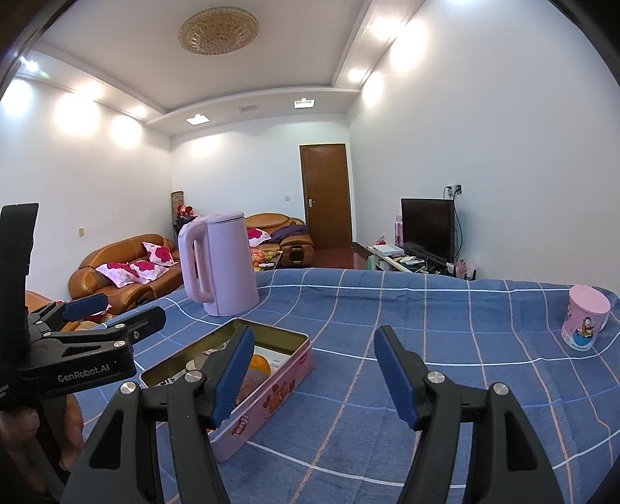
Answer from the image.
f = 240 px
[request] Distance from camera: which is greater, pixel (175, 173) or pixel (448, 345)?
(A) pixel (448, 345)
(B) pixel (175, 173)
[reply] B
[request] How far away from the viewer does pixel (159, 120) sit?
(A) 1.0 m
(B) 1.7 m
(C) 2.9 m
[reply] C
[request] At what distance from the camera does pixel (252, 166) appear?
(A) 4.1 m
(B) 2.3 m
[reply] A
